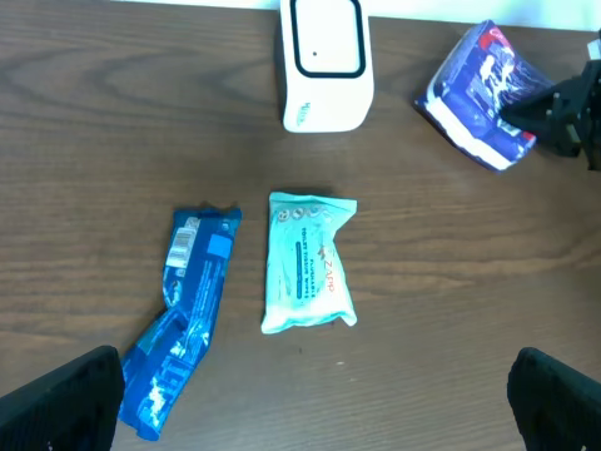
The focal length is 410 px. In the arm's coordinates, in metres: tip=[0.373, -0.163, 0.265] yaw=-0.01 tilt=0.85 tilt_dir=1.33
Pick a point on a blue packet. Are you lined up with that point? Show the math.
Blue packet: pixel (483, 79)
Where the gripper would land if it went straight down: (228, 378)
Offset right in the image: about 0.243 m
Offset up in the image: about 0.310 m
Image right, in the arm's axes = (cos(yaw), sin(yaw)) = (cos(-0.01), sin(-0.01)) = (1.000, -0.010)
Image up, in the arm's axes = (-sin(yaw), cos(yaw)) = (0.010, 1.000)
Move = offset right * image right + offset up * image up = 0.243 * (1.000, -0.010) + 0.310 * (0.010, 1.000) = (0.246, 0.308) m
New position = tip + move = (0.373, -0.163) + (0.246, 0.308) = (0.619, 0.145) m
Distance to move = sqrt(0.246^2 + 0.308^2) = 0.394 m
Lined up (within 0.02 m)? 0.394 >= 0.02, so no
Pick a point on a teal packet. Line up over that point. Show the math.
Teal packet: pixel (308, 300)
Where the gripper would land if it went straight down: (228, 378)
Offset right in the image: about 0.057 m
Offset up in the image: about 0.063 m
Image right, in the arm's axes = (cos(yaw), sin(yaw)) = (cos(-0.01), sin(-0.01)) = (1.000, -0.010)
Image up, in the arm's axes = (-sin(yaw), cos(yaw)) = (0.010, 1.000)
Move = offset right * image right + offset up * image up = 0.057 * (1.000, -0.010) + 0.063 * (0.010, 1.000) = (0.058, 0.062) m
New position = tip + move = (0.373, -0.163) + (0.058, 0.062) = (0.431, -0.101) m
Distance to move = sqrt(0.058^2 + 0.062^2) = 0.085 m
Already lined up (within 0.02 m)? 0.085 >= 0.02, so no
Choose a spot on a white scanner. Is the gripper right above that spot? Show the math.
White scanner: pixel (328, 79)
Where the gripper would land if it went straight down: (228, 378)
Offset right in the image: about 0.064 m
Offset up in the image: about 0.266 m
Image right, in the arm's axes = (cos(yaw), sin(yaw)) = (cos(-0.01), sin(-0.01)) = (1.000, -0.010)
Image up, in the arm's axes = (-sin(yaw), cos(yaw)) = (0.010, 1.000)
Move = offset right * image right + offset up * image up = 0.064 * (1.000, -0.010) + 0.266 * (0.010, 1.000) = (0.067, 0.265) m
New position = tip + move = (0.373, -0.163) + (0.067, 0.265) = (0.440, 0.102) m
Distance to move = sqrt(0.067^2 + 0.265^2) = 0.273 m
Lined up (within 0.02 m)? 0.273 >= 0.02, so no
